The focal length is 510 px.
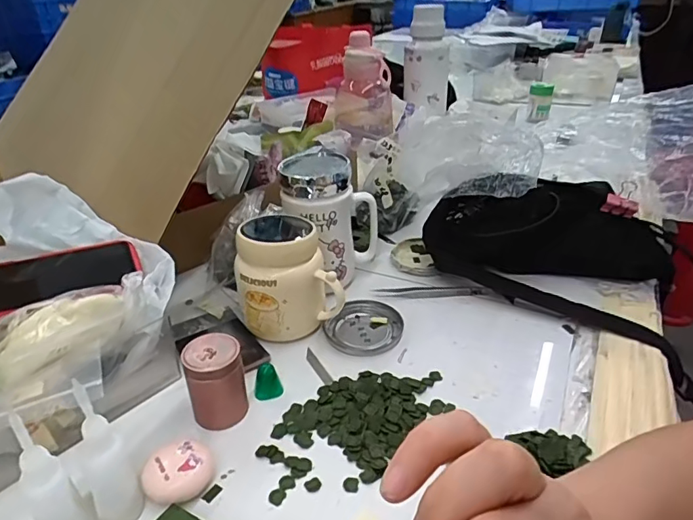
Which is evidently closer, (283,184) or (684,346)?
(283,184)

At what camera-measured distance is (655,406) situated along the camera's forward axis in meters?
0.416

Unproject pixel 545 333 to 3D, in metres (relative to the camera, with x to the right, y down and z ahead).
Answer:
(0.200, 0.074, 0.511)

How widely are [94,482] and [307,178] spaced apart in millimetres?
309

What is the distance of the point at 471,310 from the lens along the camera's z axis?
545 millimetres

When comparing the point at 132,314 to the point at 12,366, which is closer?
the point at 12,366

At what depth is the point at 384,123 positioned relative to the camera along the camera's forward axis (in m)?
0.958

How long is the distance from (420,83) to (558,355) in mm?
842

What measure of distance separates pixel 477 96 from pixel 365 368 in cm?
116.8

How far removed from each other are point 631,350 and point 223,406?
14.66 inches

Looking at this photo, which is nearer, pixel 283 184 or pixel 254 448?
pixel 254 448

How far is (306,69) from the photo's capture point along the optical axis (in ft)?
3.554

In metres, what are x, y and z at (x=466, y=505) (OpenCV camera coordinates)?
(0.035, 0.071, 0.148)

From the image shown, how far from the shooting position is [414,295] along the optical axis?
0.567m

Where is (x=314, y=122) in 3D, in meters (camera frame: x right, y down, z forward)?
(-0.048, -0.206, 0.761)

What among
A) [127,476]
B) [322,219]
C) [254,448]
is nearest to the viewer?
[127,476]

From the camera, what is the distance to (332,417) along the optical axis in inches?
16.30

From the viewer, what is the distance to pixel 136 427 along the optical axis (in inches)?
15.77

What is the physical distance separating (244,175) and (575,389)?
43.1 centimetres

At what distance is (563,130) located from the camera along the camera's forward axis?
724mm

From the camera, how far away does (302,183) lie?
50.5 cm

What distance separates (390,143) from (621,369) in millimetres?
408

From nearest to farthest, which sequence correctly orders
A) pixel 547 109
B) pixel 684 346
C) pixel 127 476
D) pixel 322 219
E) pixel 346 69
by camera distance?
pixel 127 476 < pixel 322 219 < pixel 346 69 < pixel 547 109 < pixel 684 346
